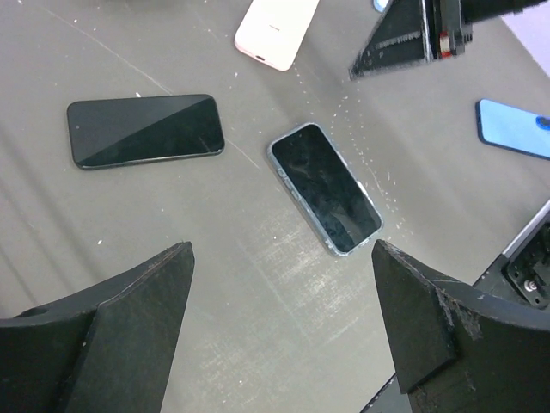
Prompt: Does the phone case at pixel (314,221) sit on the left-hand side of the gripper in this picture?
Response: no

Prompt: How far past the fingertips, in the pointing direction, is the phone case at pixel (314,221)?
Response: Around 14.6 centimeters to go.

